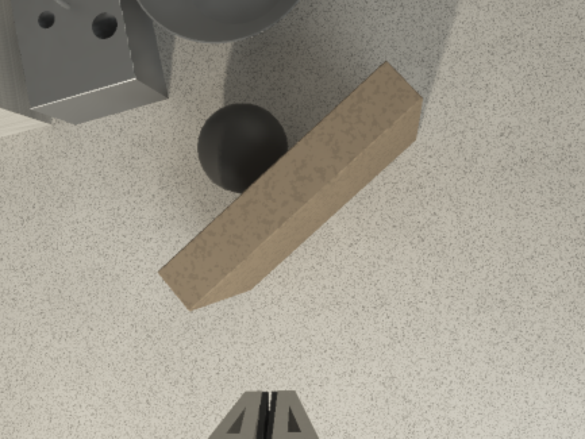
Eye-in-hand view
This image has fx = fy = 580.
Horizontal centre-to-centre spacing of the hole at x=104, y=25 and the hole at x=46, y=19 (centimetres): 4.7
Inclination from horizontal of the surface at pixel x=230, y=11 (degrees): 0
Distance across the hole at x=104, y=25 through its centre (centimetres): 2.0
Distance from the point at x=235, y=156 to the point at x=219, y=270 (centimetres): 10.4
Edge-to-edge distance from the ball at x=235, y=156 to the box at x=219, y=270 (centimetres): 1.6
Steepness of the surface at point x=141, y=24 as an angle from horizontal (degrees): 90
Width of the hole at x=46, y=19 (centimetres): 1.4
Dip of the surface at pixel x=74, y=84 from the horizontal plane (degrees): 0
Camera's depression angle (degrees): 79
